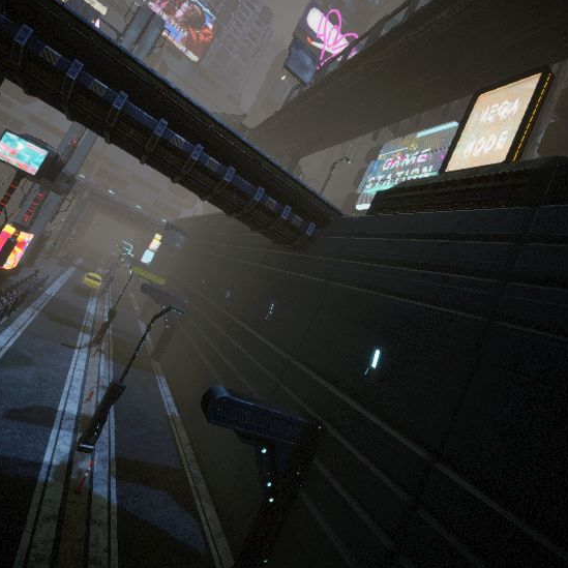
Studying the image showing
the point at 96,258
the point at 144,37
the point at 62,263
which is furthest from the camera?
the point at 96,258

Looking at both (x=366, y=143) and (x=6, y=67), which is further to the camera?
(x=366, y=143)

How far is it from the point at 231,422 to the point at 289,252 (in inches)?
372

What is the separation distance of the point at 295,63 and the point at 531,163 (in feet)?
73.5

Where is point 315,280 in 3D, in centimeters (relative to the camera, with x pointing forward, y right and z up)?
(1311, 122, 15)

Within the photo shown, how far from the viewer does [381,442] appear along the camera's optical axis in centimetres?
806

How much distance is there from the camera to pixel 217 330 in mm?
18590

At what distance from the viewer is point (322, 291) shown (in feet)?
41.3

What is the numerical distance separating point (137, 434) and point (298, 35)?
57.3 meters

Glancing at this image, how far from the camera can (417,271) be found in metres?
9.34

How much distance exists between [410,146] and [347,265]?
897 inches

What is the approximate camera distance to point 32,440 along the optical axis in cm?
1079

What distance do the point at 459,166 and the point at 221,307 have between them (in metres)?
20.6

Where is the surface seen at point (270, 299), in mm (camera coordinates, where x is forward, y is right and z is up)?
(15773, -648, -704)

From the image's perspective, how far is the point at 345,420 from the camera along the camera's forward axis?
9144mm

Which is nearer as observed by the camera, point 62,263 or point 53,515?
point 53,515

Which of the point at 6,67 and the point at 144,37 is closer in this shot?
the point at 6,67

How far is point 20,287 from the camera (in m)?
23.2

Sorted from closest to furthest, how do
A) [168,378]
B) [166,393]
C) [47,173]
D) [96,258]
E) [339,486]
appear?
1. [339,486]
2. [47,173]
3. [166,393]
4. [168,378]
5. [96,258]

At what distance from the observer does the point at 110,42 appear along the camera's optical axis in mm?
9270

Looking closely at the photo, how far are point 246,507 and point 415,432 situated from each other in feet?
21.6

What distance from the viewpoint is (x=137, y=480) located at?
11.4 m

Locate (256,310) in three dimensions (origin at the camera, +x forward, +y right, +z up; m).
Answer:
(16.44, -1.39, -1.30)
